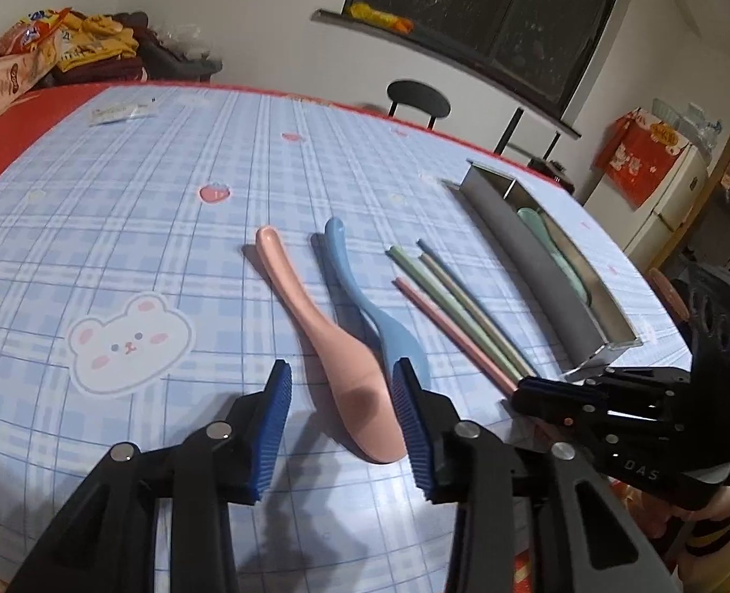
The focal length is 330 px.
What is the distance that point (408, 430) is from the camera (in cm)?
9.5

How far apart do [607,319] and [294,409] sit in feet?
1.044

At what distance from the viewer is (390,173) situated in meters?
0.353

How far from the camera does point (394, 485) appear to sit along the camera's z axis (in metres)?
0.129

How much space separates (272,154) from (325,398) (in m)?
0.251

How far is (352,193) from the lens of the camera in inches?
11.37

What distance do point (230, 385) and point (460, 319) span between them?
0.498 ft

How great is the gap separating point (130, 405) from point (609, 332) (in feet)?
1.280

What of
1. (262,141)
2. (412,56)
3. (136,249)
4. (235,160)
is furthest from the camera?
(412,56)

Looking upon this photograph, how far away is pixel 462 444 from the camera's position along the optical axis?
73mm

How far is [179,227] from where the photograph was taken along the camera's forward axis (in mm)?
187

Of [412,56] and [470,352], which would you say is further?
[412,56]

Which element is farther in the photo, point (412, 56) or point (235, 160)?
point (412, 56)

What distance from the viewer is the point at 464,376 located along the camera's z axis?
0.186 m

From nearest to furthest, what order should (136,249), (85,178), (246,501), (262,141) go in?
1. (246,501)
2. (136,249)
3. (85,178)
4. (262,141)

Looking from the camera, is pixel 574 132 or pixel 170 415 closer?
pixel 170 415

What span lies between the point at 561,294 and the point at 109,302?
0.325 m

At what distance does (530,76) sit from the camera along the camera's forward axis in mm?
1308

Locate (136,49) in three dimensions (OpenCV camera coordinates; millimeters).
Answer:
(-586, -651, 511)

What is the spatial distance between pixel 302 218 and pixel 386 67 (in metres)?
1.194

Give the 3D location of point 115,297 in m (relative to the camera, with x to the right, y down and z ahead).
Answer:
(-0.131, 0.001, 0.137)

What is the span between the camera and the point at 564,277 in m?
0.245

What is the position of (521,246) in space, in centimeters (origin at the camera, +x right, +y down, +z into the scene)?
(15.7, -4.9, 29.9)
